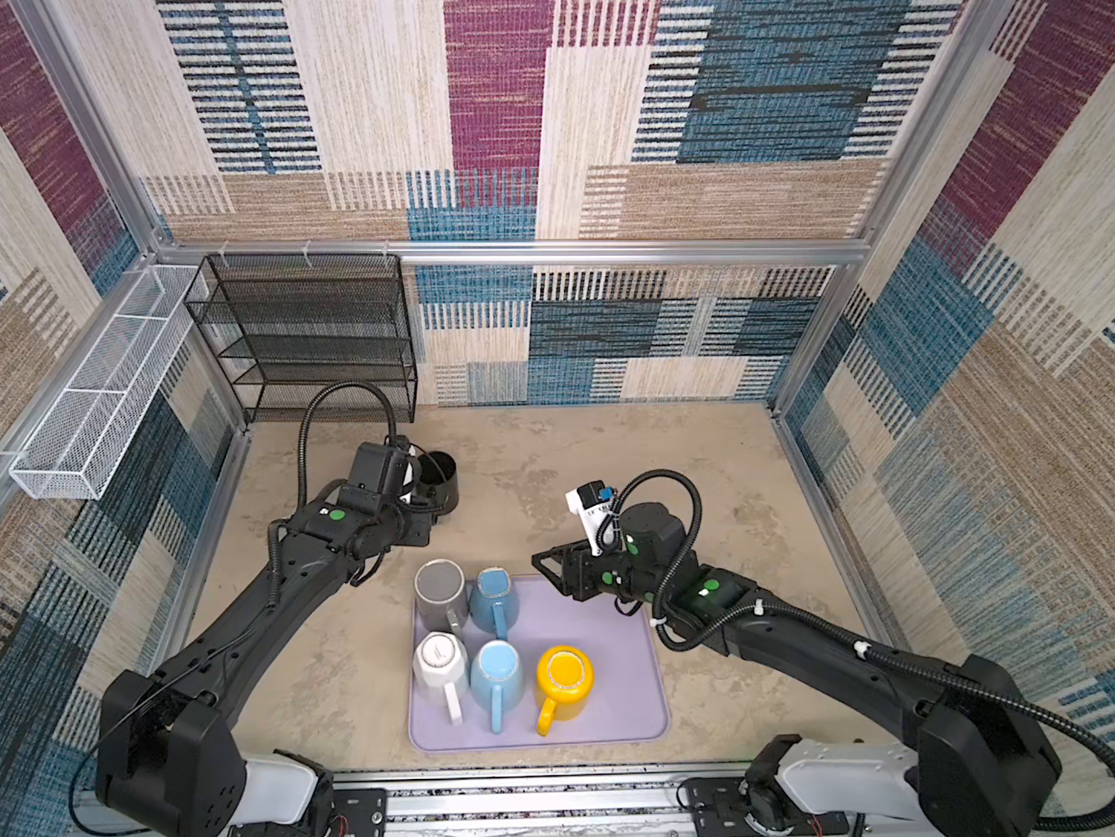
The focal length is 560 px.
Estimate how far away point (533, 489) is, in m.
1.099
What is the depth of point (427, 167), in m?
0.870
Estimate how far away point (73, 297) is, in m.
0.784
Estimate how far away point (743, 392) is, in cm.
125.9
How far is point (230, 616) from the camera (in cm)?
48.3
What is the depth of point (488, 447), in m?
1.170
